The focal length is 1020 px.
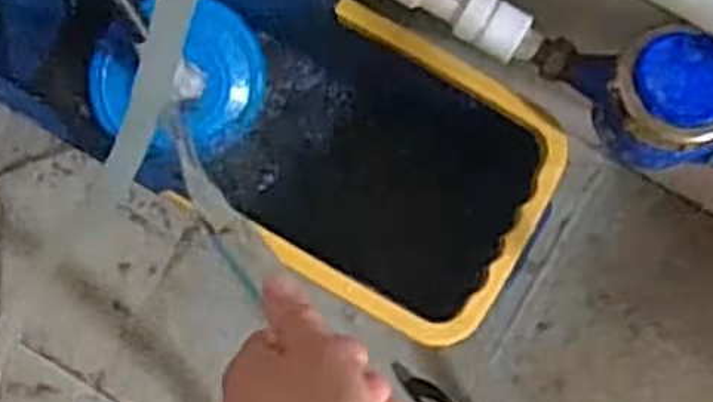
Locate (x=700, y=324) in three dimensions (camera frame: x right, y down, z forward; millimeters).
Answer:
(309, 111, 969)

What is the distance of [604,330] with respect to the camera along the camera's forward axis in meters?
0.95

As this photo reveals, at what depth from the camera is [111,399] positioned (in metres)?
0.91

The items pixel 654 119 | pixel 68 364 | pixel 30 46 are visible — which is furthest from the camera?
pixel 68 364

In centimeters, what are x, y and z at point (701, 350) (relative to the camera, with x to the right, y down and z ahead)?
(30.9, 13.4, 96.4)

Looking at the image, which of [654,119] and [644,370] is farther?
[644,370]

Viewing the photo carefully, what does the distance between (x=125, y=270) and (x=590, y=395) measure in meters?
0.43

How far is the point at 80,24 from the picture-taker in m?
0.85

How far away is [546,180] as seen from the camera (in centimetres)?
76.0

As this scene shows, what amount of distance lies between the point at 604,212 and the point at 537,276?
0.09 meters

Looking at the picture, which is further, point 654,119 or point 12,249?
point 12,249

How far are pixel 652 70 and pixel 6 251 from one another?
0.56m

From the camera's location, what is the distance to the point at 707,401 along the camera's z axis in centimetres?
95.7

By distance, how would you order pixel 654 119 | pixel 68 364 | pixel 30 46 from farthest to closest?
pixel 68 364 → pixel 30 46 → pixel 654 119

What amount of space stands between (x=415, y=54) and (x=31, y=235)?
0.38 metres

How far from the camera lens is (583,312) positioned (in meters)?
0.95

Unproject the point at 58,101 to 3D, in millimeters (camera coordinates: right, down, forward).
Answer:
(-254, -85, 844)

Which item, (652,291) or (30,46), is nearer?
(30,46)

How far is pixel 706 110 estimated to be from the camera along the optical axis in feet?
2.16

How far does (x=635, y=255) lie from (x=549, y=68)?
0.31m

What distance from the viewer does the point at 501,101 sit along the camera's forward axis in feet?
2.56

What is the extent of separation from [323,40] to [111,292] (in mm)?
300

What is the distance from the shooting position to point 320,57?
3.015 ft
